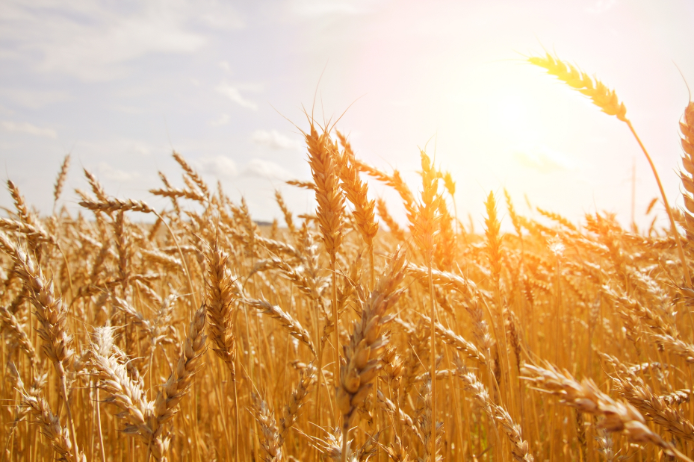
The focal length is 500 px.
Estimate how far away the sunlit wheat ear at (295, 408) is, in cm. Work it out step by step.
Opposite edges: (299, 361), (281, 445)
Actual size: about 6.6 cm
Size in pixels = sqrt((299 - 281)^2 + (445 - 361)^2) = 86 px
Depth = focal length * actual size / size in pixels = 500 * 6.6 / 86 = 38.4 cm
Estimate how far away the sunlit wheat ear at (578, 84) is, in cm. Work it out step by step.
Opposite edges: (532, 57), (626, 120)
Actual size: about 8.7 cm
Size in pixels = sqrt((626 - 532)^2 + (120 - 57)^2) = 113 px
Depth = focal length * actual size / size in pixels = 500 * 8.7 / 113 = 38.5 cm
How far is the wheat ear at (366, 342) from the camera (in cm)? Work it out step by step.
Opposite edges: (401, 248), (341, 459)
Actual size: about 10.7 cm
Size in pixels = sqrt((401 - 341)^2 + (459 - 248)^2) = 219 px
Depth = focal length * actual size / size in pixels = 500 * 10.7 / 219 = 24.4 cm
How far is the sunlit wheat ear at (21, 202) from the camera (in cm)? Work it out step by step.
Opposite edges: (8, 179), (31, 224)
Actual size: about 6.0 cm
Size in pixels = sqrt((31 - 8)^2 + (224 - 179)^2) = 51 px
Depth = focal length * actual size / size in pixels = 500 * 6.0 / 51 = 58.8 cm
